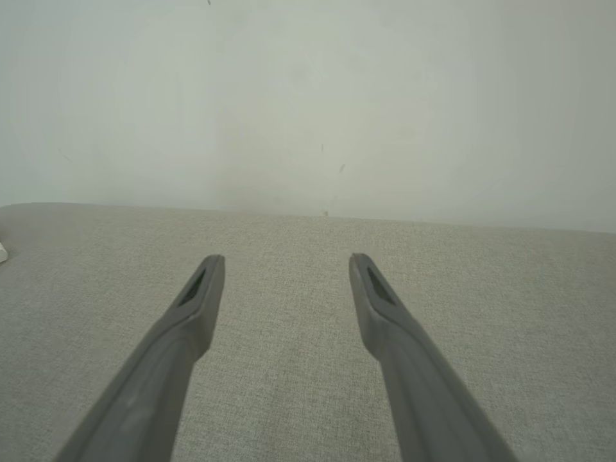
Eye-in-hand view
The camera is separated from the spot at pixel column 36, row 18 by 45.9 centimetres.
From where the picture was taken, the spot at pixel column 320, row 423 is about 19.0 centimetres away.
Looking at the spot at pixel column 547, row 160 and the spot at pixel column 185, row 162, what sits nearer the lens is the spot at pixel column 547, row 160.
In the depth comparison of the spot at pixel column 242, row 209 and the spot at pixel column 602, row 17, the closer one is the spot at pixel column 602, row 17.
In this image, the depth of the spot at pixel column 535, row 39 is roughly 36.3 centimetres.
